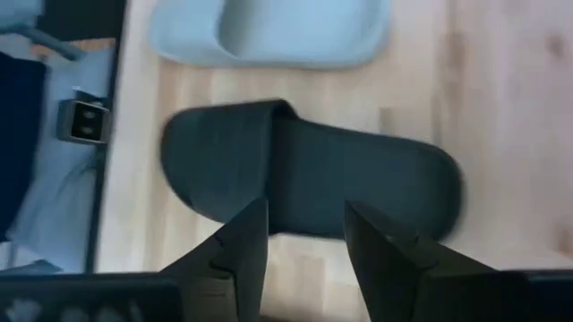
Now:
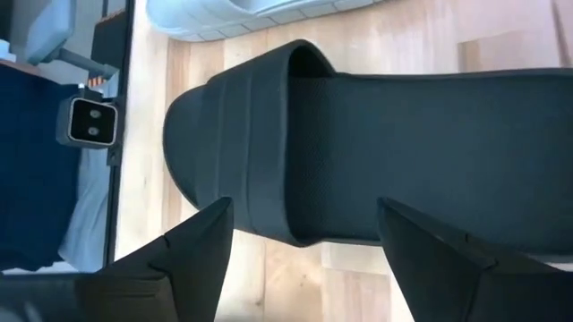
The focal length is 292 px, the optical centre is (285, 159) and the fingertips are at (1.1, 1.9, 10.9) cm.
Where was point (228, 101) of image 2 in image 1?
[224, 130]
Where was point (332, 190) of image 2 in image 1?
[291, 199]
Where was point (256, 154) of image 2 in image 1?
[244, 172]
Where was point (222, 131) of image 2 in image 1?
[217, 152]
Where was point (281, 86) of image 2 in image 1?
[266, 127]
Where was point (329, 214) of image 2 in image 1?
[287, 214]
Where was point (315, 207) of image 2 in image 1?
[279, 209]
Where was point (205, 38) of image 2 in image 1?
[198, 65]
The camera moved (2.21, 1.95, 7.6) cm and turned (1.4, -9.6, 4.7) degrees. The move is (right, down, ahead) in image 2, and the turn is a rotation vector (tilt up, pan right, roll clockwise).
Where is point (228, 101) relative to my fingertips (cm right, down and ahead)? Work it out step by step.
Match in image 1: (224, 130)
Lens distortion: small
Corrected for the turn = (224, 130) rotated by (-1.4, 9.6, -4.7) degrees = (272, 141)
Disparity in x = 272 - 228 = 44 px
Pixels from centre = 272 - 285 = -13 px
Depth = (focal length * move right - pixels from centre * move ahead) / disparity = (292 * 2.21 - (-13) * 7.6) / 44 = (645.32 - (-98.8)) / 44 = 744.12 / 44 = 16.9 cm
Right of the camera = (x - centre x) * depth / focal length = (228 - 285) * 16.9 / 292 = -3.3 cm
Down from the camera = (y - centre y) * depth / focal length = (101 - 159) * 16.9 / 292 = -3.4 cm
From the fingertips = (right, down, depth) - fingertips = (-3.3, -3.4, 16.9) - (1.1, 1.9, 10.9) = (-4.4, -5.3, 6.0) cm
Is that point where the fingertips would close? no
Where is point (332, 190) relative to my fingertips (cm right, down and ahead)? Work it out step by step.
Match in image 1: (291, 199)
Lens distortion: small
Corrected for the turn = (291, 199) rotated by (-1.4, 9.6, -4.7) degrees = (344, 204)
Disparity in y = 204 - 190 = 14 px
Pixels from centre = 204 - 159 = 45 px
Depth = (focal length * move down - pixels from centre * move ahead) / disparity = (292 * 1.95 - 45 * 7.6) / 14 = (569.4 - 342) / 14 = 227.4 / 14 = 16.2 cm
Right of the camera = (x - centre x) * depth / focal length = (332 - 285) * 16.2 / 292 = 2.6 cm
Down from the camera = (y - centre y) * depth / focal length = (190 - 159) * 16.2 / 292 = 1.7 cm
From the fingertips = (right, down, depth) - fingertips = (2.6, 1.7, 16.2) - (1.1, 1.9, 10.9) = (1.5, -0.2, 5.3) cm
Is that point where the fingertips would close? no
